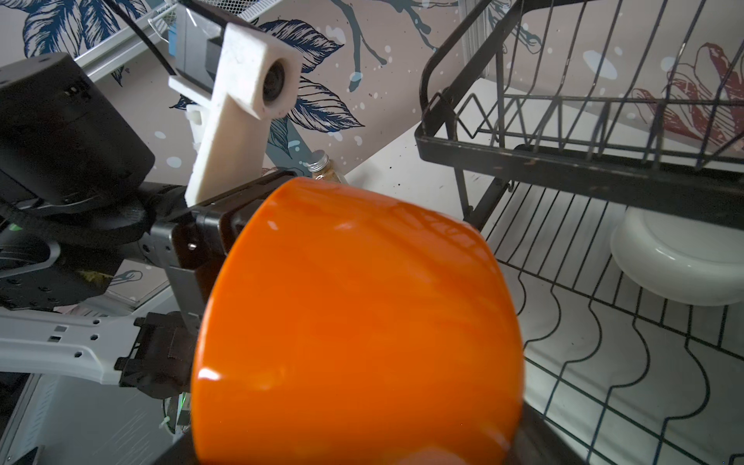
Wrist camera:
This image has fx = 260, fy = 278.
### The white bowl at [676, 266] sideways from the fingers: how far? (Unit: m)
Estimate: 0.276 meters right.

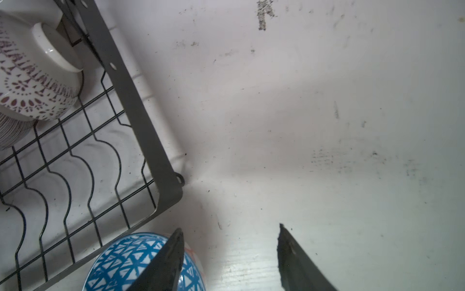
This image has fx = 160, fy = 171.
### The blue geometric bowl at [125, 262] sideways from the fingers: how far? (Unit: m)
Estimate: 0.101 meters left.

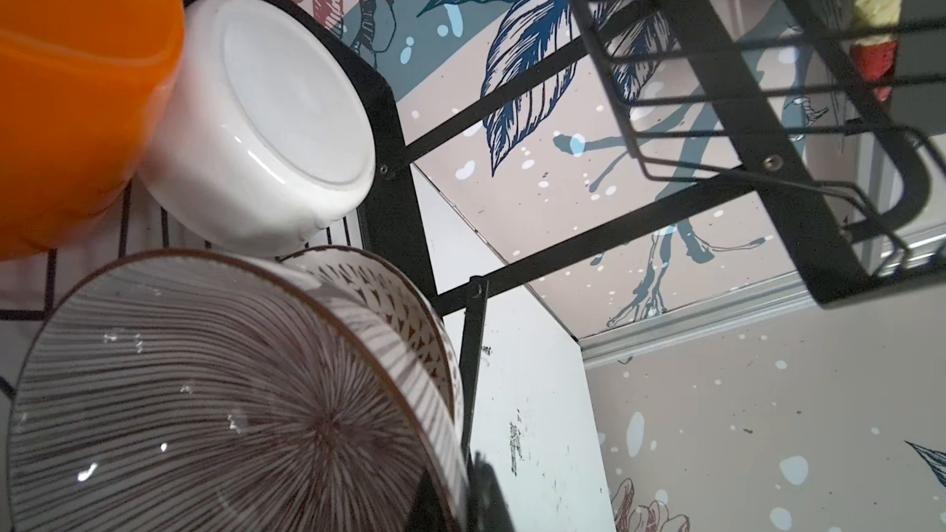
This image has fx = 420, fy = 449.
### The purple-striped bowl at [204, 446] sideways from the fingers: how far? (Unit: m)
Estimate: 0.075 meters left.

